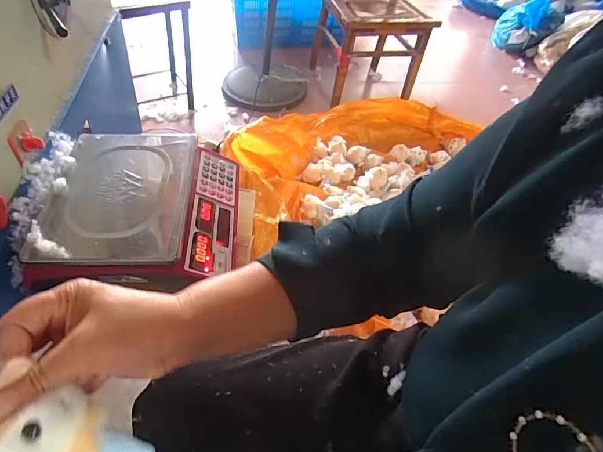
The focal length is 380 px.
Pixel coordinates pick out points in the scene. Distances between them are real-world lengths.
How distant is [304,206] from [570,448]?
108.4 centimetres

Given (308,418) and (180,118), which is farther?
(180,118)

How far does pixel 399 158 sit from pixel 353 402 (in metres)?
1.270

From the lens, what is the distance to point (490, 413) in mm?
207

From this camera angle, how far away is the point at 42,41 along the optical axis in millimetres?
645

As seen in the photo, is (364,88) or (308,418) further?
(364,88)

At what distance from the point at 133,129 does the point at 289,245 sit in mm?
1590

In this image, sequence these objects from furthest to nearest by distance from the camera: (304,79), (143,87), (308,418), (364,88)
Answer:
(364,88)
(304,79)
(143,87)
(308,418)

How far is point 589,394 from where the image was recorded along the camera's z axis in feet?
0.574

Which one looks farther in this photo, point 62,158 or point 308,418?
point 62,158

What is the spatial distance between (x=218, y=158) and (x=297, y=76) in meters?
1.316

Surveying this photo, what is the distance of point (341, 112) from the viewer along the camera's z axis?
1666 millimetres

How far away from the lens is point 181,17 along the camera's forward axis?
1356 mm

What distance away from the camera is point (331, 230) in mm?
369

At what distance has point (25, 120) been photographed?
22.89 inches

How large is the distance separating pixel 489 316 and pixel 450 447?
71mm

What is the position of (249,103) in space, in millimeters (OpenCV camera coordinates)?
(-247, -571, 1723)

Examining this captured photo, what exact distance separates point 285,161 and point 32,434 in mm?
1300

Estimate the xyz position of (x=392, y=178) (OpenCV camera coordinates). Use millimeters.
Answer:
(324, -179, 1437)

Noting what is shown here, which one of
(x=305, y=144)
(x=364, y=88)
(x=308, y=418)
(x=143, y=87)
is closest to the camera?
(x=308, y=418)

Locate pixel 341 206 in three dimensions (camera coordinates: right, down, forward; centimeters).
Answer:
(12.4, -6.7, 127.7)

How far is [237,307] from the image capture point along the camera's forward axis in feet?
0.953

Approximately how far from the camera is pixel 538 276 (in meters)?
0.207
